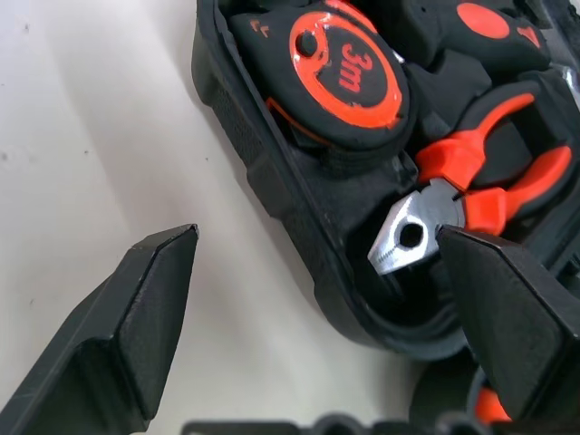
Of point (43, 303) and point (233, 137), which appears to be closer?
point (43, 303)

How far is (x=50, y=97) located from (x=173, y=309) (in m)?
0.090

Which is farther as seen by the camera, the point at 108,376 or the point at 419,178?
the point at 419,178

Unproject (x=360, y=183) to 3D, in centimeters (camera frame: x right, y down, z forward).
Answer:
(2.5, -1.3, 12.5)

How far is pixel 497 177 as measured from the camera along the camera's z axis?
0.506 ft

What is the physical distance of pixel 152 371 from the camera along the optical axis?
0.069m

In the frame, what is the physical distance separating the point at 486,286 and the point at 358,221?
0.050 meters

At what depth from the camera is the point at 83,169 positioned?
0.116 metres

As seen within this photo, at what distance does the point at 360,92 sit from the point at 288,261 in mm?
66

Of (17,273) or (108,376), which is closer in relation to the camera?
(108,376)

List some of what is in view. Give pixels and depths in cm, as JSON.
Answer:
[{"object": "tape measure", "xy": [349, 68], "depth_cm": 12.3}]

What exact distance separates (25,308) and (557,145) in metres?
0.215

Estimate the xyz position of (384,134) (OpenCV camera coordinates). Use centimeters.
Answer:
(3.3, -3.0, 12.3)

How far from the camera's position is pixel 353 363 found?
0.441 ft

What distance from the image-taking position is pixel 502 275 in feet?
0.240

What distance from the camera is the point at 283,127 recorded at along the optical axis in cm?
11.6

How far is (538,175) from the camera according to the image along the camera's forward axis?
15.6 centimetres

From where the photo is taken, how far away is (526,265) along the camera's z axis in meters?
0.072
